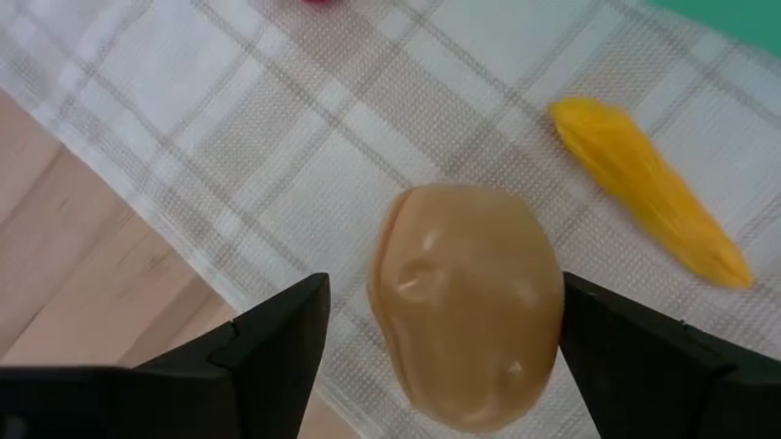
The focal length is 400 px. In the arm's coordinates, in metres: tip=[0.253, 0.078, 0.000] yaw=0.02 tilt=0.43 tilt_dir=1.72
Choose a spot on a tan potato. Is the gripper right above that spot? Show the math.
Tan potato: at (467, 284)
Where the gripper would land: (430, 292)
Offset right in the image ≈ 0.007 m
Offset up in the image ≈ 0.005 m
Image right, in the arm's axes = (cos(yaw), sin(yaw)) = (cos(0.02), sin(0.02)) = (1.000, 0.020)
Image up, in the arm's axes = (-sin(yaw), cos(yaw)) = (-0.020, 1.000)
Move = offset right * image right + offset up * image up = 0.007 * (1.000, 0.020) + 0.005 * (-0.020, 1.000) = (0.007, 0.005) m
New position = tip + move = (0.253, 0.078) + (0.007, 0.005) = (0.260, 0.083) m
Length of the move = sqrt(0.007^2 + 0.005^2) = 0.009 m
Lined up (within 0.02 m)? 0.009 < 0.02, so yes
